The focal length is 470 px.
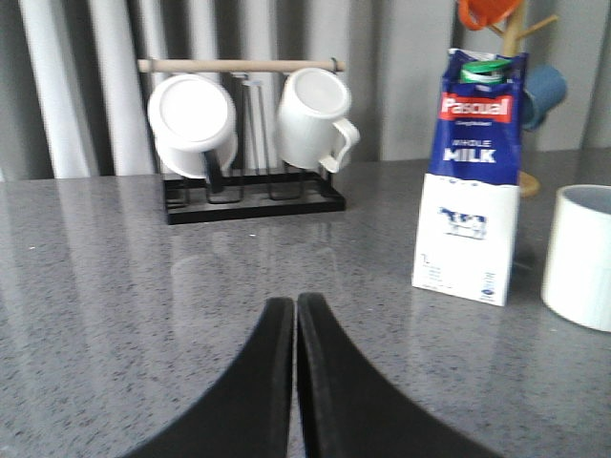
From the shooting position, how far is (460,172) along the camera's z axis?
374mm

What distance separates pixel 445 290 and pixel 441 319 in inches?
1.56

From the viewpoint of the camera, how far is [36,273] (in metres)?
0.438

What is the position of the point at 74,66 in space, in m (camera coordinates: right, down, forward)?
(-0.324, -0.199, 0.662)

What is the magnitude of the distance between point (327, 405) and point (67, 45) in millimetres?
710

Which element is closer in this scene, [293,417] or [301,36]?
[293,417]

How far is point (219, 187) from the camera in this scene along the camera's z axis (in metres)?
0.516

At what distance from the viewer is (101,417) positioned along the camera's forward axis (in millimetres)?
280

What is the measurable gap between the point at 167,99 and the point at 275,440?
470mm

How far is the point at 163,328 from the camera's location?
362mm

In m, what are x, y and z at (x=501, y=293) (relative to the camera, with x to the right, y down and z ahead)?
(0.164, 0.072, 0.396)

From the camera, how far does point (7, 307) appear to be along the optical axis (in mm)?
384

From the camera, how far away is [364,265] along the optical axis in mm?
465

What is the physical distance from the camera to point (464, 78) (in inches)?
14.32

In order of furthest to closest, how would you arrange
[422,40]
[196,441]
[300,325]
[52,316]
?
1. [422,40]
2. [52,316]
3. [300,325]
4. [196,441]

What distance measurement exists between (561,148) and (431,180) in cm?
63.5

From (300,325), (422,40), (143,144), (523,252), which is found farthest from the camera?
(422,40)

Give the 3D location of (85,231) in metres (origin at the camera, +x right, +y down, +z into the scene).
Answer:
(-0.247, 0.026, 0.528)

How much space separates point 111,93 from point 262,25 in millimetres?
242

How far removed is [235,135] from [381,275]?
0.235 metres

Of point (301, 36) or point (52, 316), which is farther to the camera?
point (301, 36)

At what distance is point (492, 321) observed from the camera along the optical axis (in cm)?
38.1

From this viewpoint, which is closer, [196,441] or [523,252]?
[196,441]
